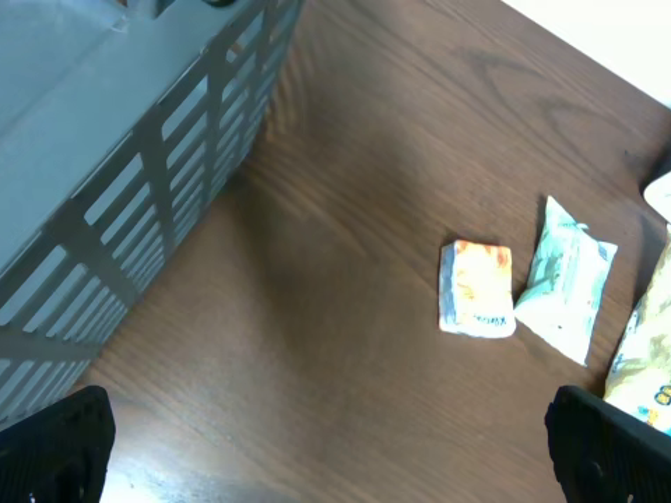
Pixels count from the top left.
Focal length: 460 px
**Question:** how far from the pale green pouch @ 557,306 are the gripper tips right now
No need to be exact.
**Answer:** From the fingertips, the distance to the pale green pouch @ 557,306 comes to 33cm.

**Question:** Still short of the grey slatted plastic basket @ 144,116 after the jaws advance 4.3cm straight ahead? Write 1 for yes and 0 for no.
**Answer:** 0

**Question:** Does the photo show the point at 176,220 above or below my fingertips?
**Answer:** The point at 176,220 appears above the fingertips in the photo.

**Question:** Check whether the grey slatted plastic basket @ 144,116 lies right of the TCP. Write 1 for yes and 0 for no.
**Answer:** 0

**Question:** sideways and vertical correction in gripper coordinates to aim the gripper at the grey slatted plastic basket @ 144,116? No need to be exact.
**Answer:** The alignment correction needed for the grey slatted plastic basket @ 144,116 in the gripper's own frame is 3cm left and 6cm up.

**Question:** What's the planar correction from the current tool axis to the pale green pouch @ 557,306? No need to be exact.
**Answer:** The alignment correction needed for the pale green pouch @ 557,306 in gripper coordinates is 19cm right and 13cm down.

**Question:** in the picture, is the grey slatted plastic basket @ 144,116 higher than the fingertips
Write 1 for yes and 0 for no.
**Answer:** 1.

